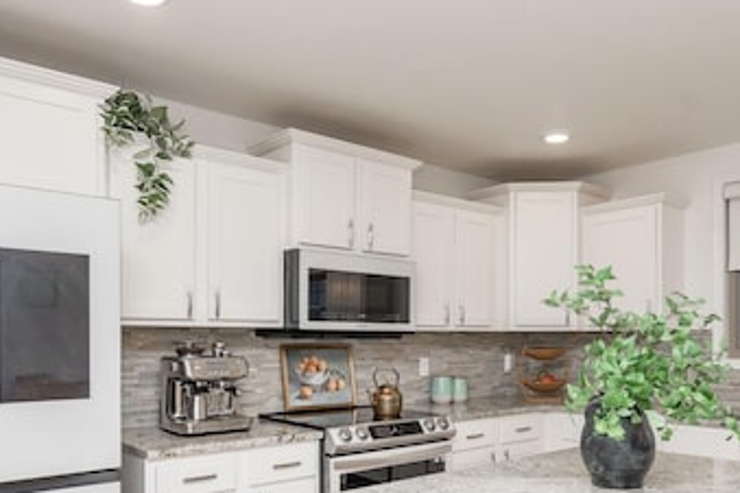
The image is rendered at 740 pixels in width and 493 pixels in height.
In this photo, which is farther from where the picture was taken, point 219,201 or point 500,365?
point 500,365

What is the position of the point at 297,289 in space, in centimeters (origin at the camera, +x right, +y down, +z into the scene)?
(-35, 22, 339)

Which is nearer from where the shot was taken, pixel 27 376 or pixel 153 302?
pixel 27 376

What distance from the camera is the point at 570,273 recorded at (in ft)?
14.3

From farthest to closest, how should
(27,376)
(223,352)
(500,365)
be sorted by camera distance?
(500,365)
(223,352)
(27,376)

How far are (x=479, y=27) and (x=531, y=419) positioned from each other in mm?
2480

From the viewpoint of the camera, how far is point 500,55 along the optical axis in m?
2.87

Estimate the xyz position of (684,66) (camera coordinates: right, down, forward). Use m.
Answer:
(1.34, -0.76, 2.92)

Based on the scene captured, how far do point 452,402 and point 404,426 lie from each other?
3.36 ft

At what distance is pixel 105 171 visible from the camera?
2877 mm

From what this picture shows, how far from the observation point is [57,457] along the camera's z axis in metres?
2.27

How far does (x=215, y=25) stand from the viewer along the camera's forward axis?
267 cm

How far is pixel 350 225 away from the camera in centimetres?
368

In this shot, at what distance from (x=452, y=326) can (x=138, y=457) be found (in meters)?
2.11

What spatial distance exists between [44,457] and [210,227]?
1.29 m

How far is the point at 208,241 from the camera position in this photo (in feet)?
10.5

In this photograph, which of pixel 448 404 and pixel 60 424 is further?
pixel 448 404

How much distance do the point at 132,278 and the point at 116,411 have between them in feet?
2.37

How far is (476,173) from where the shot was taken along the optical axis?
492cm

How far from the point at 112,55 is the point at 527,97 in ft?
6.03

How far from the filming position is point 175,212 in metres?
3.12

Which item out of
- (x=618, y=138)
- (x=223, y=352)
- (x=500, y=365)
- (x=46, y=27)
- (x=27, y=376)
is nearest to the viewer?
(x=27, y=376)

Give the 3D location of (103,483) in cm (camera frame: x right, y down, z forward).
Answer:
(-92, 82, 235)
